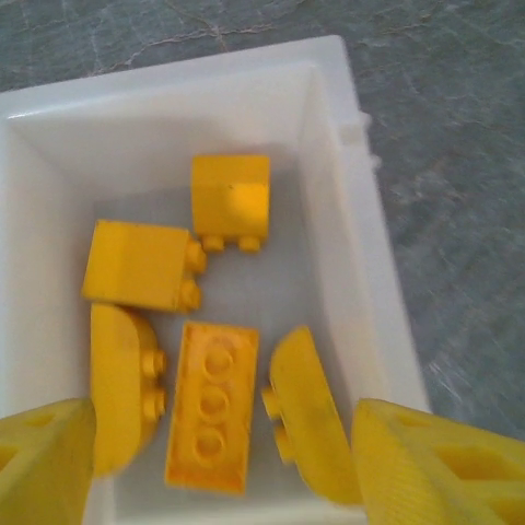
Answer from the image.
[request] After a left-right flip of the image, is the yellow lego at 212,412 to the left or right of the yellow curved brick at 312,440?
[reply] right
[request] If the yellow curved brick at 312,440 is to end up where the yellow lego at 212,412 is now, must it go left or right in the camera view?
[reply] left
